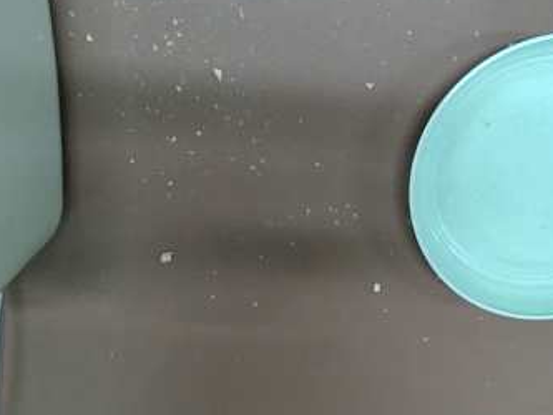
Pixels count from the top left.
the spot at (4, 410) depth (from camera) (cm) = 50.5
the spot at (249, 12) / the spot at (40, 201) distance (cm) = 17.1
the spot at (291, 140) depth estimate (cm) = 43.0
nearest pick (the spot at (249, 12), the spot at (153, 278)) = spot at (249, 12)
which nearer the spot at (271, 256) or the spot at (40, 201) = spot at (40, 201)
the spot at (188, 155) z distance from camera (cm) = 43.5
